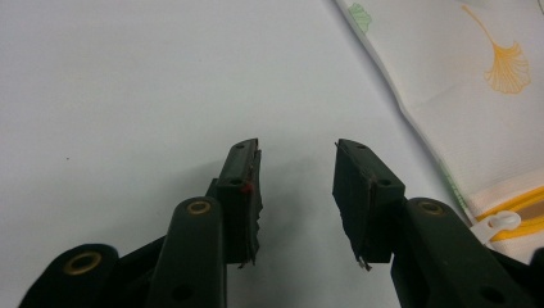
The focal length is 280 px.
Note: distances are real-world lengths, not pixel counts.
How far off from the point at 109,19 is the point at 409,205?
0.196 meters

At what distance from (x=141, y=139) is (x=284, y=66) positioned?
90mm

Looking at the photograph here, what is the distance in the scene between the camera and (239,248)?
79 mm

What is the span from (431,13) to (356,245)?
0.627 ft

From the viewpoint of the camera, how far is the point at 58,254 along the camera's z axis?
0.110 meters

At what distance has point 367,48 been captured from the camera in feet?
0.578

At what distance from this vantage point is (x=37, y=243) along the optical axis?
111mm

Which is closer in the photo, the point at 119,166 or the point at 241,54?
the point at 119,166

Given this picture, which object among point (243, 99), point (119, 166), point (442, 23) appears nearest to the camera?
point (119, 166)

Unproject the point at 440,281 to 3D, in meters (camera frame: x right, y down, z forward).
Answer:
(0.032, 0.024, 0.052)

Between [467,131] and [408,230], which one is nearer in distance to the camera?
[408,230]

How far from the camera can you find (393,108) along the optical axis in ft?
0.529

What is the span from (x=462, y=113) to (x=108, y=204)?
0.635 ft

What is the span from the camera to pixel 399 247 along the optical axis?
2.83 inches

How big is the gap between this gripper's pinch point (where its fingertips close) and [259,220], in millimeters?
34

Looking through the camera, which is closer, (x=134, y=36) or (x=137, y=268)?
(x=137, y=268)

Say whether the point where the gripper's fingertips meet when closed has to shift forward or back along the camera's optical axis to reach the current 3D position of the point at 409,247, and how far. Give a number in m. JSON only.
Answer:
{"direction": "back", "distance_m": 0.045}

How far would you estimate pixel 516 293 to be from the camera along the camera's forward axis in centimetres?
4.8

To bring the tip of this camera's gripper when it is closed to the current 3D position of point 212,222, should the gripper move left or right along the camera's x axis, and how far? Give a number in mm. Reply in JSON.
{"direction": "left", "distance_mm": 24}

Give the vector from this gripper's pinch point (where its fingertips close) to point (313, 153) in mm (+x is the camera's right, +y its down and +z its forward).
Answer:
(11, -2, 31)

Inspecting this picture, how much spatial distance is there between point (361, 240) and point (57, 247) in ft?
0.385

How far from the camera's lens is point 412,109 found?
0.522 ft

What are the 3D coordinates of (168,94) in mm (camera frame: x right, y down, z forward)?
(-56, -32, 151)

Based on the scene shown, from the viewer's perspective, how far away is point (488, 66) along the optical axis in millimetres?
181

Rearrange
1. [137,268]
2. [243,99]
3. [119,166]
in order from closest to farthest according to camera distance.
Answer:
[137,268] → [119,166] → [243,99]

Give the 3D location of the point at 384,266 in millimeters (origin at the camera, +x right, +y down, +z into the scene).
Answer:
(48, 48, 120)
